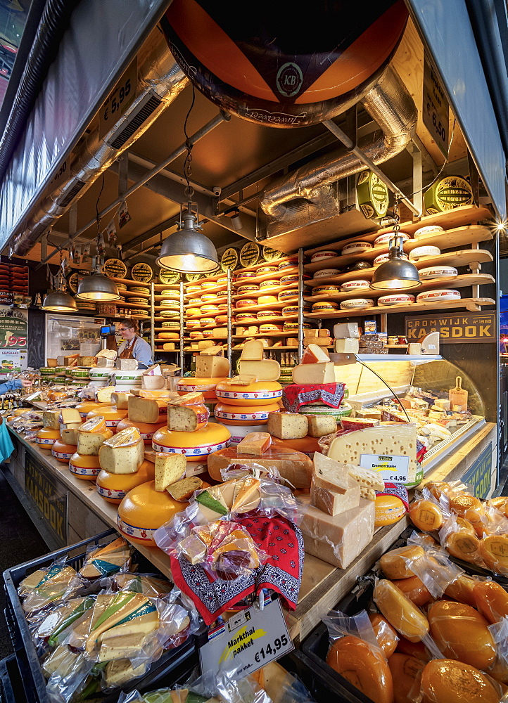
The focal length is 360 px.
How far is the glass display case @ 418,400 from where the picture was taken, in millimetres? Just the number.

2878

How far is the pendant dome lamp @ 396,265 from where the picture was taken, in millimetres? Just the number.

2752

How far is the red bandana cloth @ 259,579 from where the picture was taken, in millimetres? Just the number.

863

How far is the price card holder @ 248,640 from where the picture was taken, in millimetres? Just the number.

836

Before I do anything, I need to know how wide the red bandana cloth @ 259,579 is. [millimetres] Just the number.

299

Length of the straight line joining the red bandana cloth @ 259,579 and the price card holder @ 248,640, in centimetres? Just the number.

13.0

